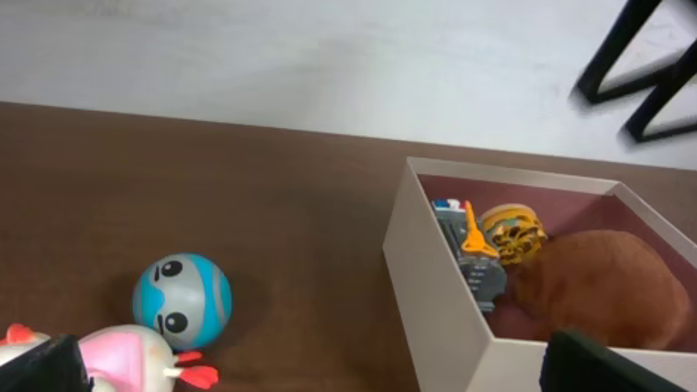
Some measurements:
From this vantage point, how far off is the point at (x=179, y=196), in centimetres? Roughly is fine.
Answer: 44 cm.
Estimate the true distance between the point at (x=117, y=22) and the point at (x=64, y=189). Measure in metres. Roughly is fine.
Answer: 0.22 m.
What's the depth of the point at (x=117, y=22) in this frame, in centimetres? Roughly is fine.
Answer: 53 cm.
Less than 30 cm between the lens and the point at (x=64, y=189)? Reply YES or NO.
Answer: NO.
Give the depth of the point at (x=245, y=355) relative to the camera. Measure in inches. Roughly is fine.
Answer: 12 in.
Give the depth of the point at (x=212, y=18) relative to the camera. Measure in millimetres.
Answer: 541 mm.
